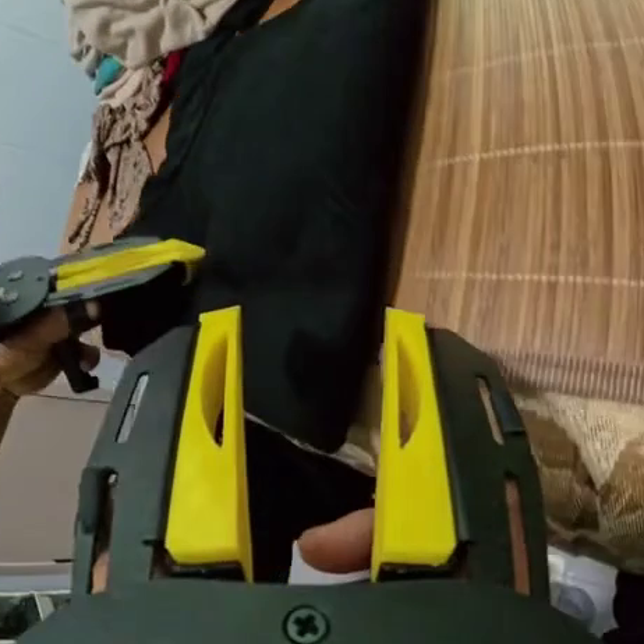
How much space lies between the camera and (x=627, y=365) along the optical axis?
0.128 meters

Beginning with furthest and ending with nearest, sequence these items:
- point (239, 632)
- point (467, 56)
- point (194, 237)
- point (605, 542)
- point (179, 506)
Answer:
point (194, 237) → point (467, 56) → point (605, 542) → point (179, 506) → point (239, 632)

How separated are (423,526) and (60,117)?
214.2cm

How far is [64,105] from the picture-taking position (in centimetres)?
145.9

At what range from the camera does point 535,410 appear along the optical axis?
150mm

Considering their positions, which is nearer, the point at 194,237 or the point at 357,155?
the point at 357,155

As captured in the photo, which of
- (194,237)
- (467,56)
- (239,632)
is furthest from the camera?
(194,237)

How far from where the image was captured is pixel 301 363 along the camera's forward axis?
219 millimetres

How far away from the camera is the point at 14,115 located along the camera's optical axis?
131.2cm

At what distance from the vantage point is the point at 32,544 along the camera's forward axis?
5.013 feet

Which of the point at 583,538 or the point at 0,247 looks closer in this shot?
the point at 583,538

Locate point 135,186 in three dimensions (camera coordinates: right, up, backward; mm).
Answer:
(-349, 257, -656)

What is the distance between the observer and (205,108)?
36.7cm

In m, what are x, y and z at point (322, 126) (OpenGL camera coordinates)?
(0.001, 0.129, -0.238)

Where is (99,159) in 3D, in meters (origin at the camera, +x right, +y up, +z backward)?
(-0.550, 0.405, -0.824)

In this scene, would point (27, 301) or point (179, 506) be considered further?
point (27, 301)

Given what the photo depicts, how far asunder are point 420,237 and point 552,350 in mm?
96

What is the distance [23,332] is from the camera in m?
0.227

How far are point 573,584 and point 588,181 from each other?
79.3 cm

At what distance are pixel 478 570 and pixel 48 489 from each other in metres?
2.232

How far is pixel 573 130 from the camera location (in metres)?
0.160

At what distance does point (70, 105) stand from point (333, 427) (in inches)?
81.98

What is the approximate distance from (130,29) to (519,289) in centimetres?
78.3
